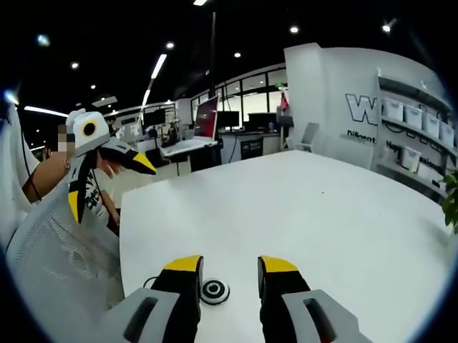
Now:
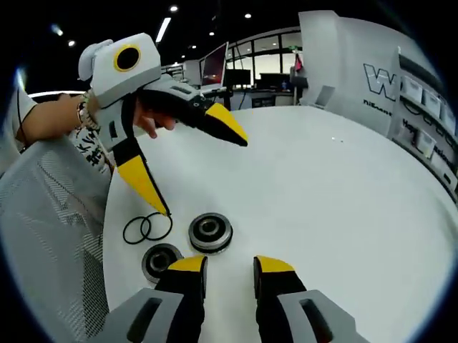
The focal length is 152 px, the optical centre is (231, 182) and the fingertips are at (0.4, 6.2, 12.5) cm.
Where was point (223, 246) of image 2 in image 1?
[224, 300]
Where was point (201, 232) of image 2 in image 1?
[208, 292]
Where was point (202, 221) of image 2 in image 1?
[208, 284]
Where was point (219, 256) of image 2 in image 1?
[221, 306]
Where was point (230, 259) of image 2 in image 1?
[228, 307]
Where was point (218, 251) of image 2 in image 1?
[220, 303]
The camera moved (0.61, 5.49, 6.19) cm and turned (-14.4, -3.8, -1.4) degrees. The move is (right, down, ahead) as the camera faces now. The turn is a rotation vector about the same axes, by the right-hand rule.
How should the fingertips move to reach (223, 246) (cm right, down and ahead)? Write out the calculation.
Match in image 1: (224, 300)
Lens distortion: too large to triangulate
Depth by eye ≈ 13.1 cm
Right of the camera ≈ -0.7 cm
Down from the camera ≈ 5.9 cm
Offset = (right, down, depth) - fingertips = (-0.7, 5.9, 13.1) - (0.4, 6.2, 12.5) = (-1.1, -0.3, 0.6) cm
Between the fingers? maybe
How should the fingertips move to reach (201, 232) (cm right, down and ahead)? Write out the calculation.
Match in image 1: (208, 292)
Lens distortion: too large to triangulate
Depth by eye ≈ 13.4 cm
Right of the camera ≈ -2.8 cm
Down from the camera ≈ 4.7 cm
Offset = (right, down, depth) - fingertips = (-2.8, 4.7, 13.4) - (0.4, 6.2, 12.5) = (-3.2, -1.5, 0.9) cm
Between the fingers? maybe
